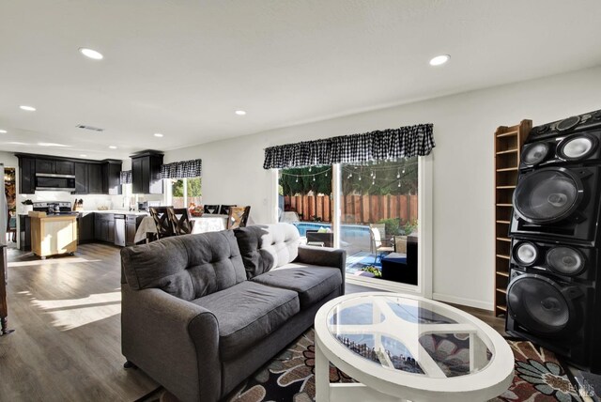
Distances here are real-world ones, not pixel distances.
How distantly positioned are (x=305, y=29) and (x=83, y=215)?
298 inches

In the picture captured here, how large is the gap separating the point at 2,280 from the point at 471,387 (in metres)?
3.47

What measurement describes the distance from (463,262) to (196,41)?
327 centimetres

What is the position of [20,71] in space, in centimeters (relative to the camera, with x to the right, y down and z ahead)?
(-249, -115, 237)

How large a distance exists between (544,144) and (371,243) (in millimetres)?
2182

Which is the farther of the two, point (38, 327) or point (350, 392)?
point (38, 327)

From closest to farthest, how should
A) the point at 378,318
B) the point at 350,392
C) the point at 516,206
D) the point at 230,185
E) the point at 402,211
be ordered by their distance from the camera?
1. the point at 350,392
2. the point at 378,318
3. the point at 516,206
4. the point at 402,211
5. the point at 230,185

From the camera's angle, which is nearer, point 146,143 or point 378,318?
point 378,318

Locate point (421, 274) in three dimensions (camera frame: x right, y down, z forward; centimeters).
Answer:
(143, 87, 316)

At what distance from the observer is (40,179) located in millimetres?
6336

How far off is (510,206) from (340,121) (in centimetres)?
222

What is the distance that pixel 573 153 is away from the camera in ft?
6.26

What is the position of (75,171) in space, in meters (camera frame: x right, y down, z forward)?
(-5.82, -0.77, 6.90)

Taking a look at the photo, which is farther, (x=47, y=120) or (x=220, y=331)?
(x=47, y=120)

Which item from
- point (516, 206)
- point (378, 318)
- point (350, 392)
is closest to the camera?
point (350, 392)

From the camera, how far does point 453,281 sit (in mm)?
2969

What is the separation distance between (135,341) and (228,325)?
0.72 metres

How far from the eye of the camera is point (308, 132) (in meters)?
4.05

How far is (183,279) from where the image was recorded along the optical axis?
1.87 metres

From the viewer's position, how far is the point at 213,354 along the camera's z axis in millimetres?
1396

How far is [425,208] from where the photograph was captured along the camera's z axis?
3.09 meters

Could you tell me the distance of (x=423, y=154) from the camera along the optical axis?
3.02 m

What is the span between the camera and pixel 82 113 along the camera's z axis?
3.55 metres
